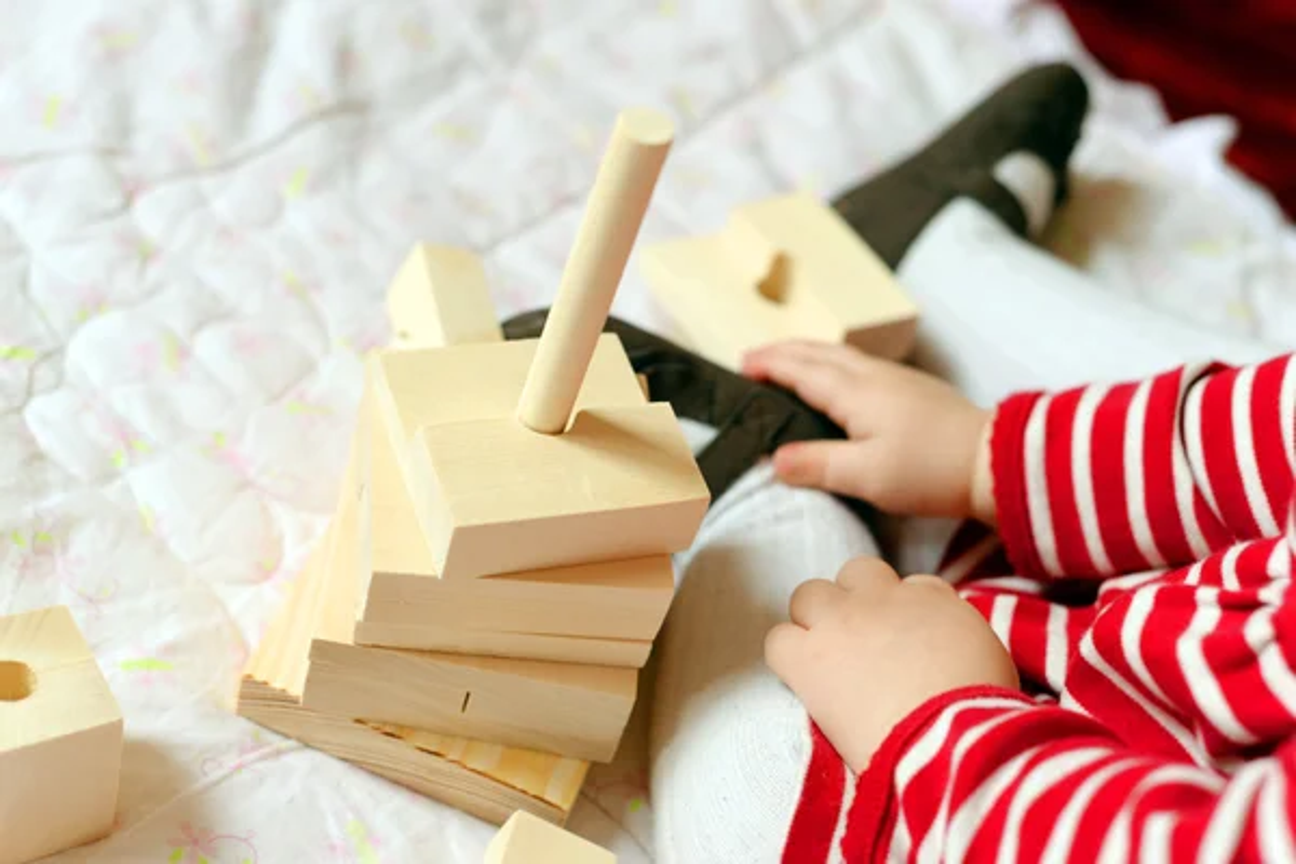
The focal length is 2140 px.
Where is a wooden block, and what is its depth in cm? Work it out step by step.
Location: (385, 741)
Edge pixels: (260, 651), (562, 819)
Size in pixels = sqrt((562 - 260)^2 + (819 - 651)^2) = 346 px
Physical size: about 9.1 cm
Depth = focal length * physical size / size in pixels = 2140 * 9.1 / 346 = 56.3 cm
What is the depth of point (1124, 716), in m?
0.545
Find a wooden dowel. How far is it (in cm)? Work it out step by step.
Location: (592, 268)
Edge pixels: (536, 428), (649, 113)
Size in pixels = sqrt((649 - 536)^2 + (428 - 113)^2) = 335 px
Physical size: about 7.9 cm
Depth = focal length * physical size / size in pixels = 2140 * 7.9 / 335 = 50.5 cm
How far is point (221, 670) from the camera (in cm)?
58.2
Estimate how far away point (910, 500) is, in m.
0.642
